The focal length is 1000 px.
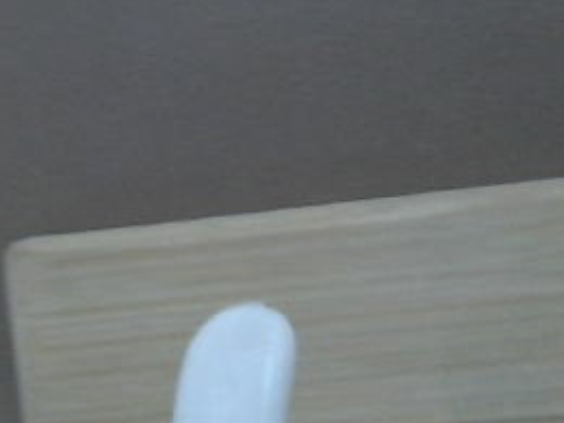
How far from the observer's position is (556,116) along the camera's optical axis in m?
0.210

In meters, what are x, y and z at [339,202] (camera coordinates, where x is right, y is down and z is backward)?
(0.011, -0.002, -0.202)

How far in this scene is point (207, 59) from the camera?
209 mm

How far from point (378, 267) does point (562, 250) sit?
3.3 cm

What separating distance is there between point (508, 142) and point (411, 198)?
27 mm

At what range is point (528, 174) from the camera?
0.211m

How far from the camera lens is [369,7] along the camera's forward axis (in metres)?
0.209

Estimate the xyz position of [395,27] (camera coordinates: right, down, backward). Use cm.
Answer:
(2.3, -3.8, -20.9)

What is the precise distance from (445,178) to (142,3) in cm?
7.2

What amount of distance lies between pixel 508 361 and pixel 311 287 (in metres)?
0.038

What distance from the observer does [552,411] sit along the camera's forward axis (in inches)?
7.69

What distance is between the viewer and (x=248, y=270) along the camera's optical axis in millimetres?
194

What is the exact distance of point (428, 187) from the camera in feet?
0.689

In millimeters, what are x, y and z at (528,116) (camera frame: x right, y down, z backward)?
(49, -19, -210)

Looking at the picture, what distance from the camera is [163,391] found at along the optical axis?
0.636ft

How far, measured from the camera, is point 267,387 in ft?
0.499

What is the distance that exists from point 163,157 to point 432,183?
55 millimetres

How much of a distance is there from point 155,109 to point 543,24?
0.263 ft
